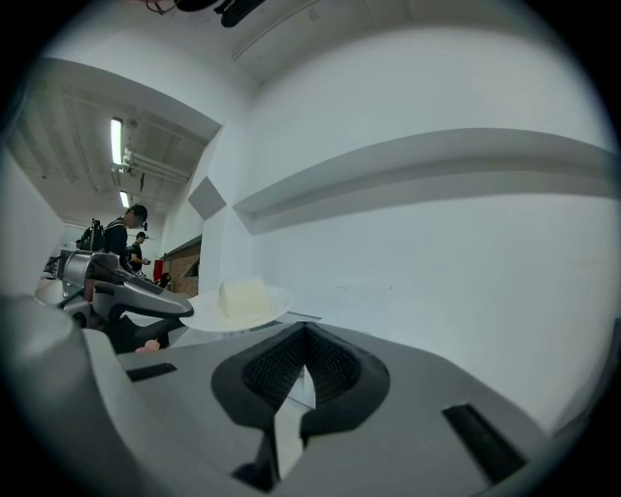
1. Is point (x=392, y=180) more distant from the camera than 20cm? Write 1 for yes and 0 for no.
1
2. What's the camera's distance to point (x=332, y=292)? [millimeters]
542mm
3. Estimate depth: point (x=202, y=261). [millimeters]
874mm
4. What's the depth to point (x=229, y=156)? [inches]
30in
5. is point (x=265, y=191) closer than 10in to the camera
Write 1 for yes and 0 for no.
0
